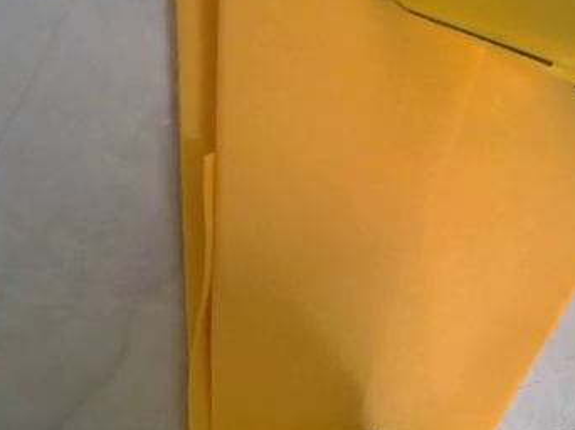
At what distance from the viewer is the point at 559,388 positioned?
0.393ft

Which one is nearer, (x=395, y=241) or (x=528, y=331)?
(x=395, y=241)

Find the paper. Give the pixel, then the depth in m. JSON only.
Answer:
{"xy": [384, 190], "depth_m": 0.087}

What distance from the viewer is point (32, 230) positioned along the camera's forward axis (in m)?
0.065

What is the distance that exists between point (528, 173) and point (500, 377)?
0.114ft

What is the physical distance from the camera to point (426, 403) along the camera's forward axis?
0.099 metres

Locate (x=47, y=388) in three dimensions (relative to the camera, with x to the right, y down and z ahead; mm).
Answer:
(-23, 17, 68)

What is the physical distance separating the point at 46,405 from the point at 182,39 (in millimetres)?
39

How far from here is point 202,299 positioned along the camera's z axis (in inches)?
2.96

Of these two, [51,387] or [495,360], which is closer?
[51,387]

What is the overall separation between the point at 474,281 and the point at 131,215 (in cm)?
5.6

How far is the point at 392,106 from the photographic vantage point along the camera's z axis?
8.5cm

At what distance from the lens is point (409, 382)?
96 mm

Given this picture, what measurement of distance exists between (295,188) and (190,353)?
2.2cm

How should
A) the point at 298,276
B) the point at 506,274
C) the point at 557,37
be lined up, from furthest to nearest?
the point at 506,274 → the point at 298,276 → the point at 557,37

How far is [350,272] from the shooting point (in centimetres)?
8.6

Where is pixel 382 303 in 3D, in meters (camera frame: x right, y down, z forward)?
(0.013, 0.012, 0.090)

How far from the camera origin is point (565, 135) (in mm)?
107
